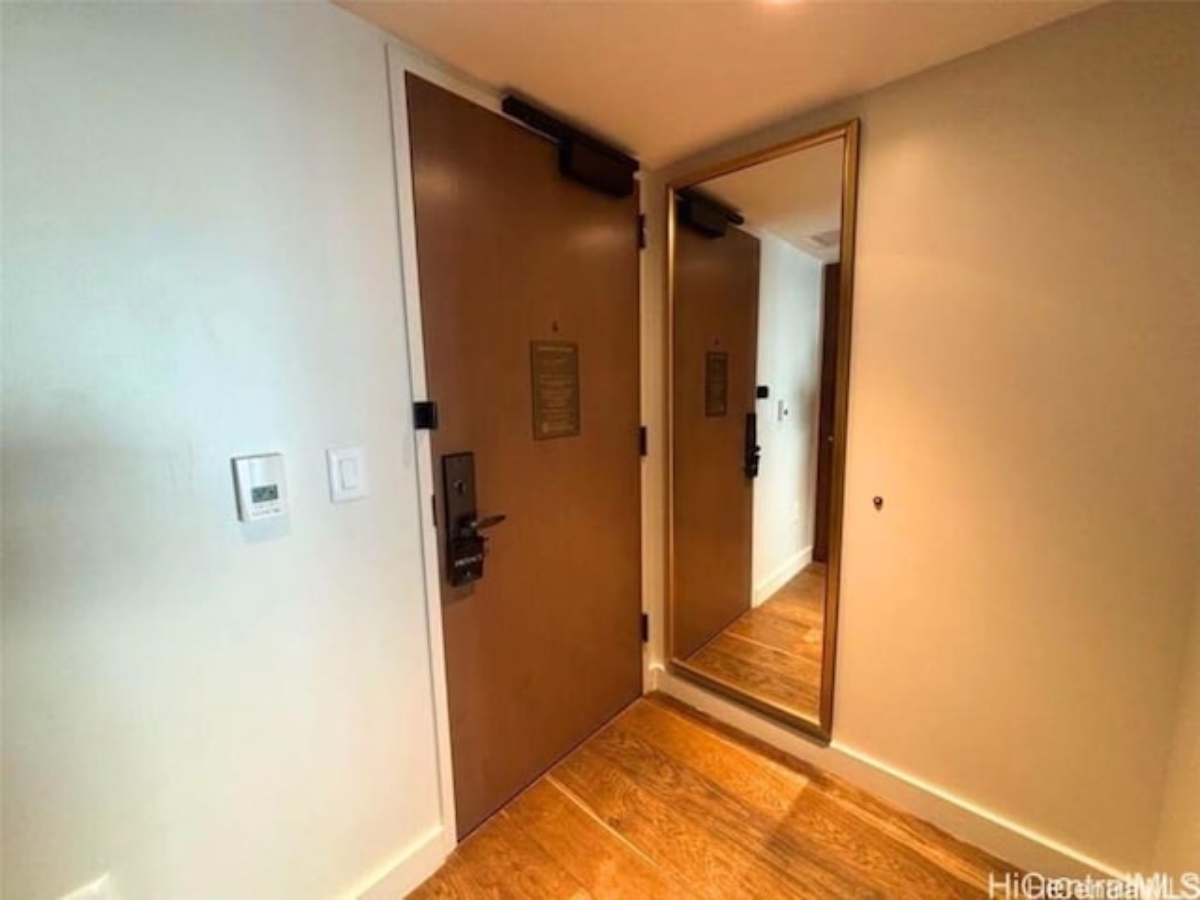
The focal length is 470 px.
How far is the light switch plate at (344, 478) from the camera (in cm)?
112.5
